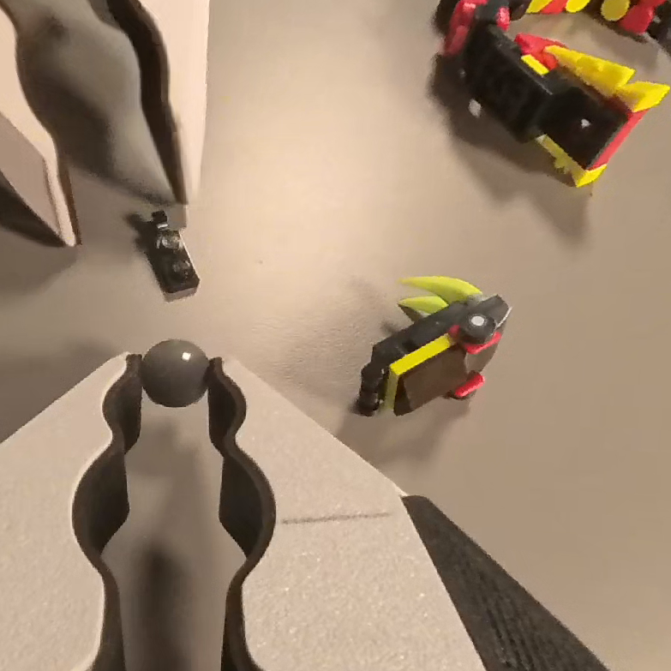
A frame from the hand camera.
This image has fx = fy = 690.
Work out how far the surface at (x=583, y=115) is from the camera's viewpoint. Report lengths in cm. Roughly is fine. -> Estimated at 22 centimetres.
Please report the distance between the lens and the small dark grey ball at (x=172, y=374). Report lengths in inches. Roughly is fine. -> Somewhere near 6 inches.
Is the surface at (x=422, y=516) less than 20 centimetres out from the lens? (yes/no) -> yes
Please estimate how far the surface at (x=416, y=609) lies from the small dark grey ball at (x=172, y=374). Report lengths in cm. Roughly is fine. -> 8 centimetres or so.
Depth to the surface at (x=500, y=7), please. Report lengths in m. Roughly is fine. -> The surface at (x=500, y=7) sits about 0.23 metres away.
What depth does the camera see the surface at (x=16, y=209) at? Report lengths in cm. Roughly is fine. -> The surface at (x=16, y=209) sits about 18 centimetres away.
